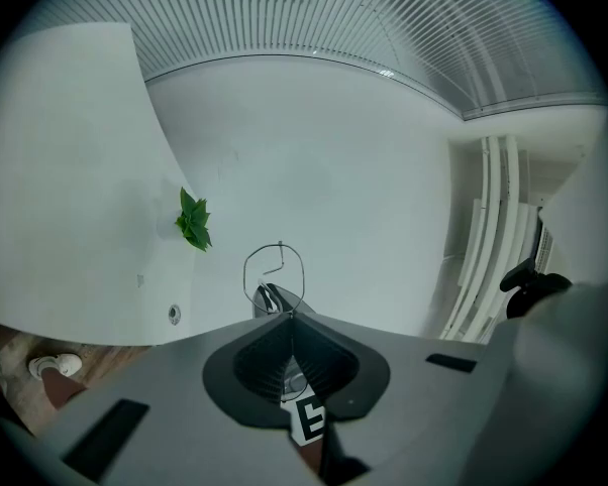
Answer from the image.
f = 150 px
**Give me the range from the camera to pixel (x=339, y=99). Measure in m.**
0.456 m or so.

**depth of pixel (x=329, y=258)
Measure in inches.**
I'd estimate 25.7 in.

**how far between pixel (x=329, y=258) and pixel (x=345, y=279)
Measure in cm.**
12.6 cm

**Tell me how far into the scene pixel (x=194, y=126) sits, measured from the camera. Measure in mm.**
Maybe 431 mm.

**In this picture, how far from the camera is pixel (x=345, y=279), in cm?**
The camera is 66.8 cm from pixel (x=345, y=279).

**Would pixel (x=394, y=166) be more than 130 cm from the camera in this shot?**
No.

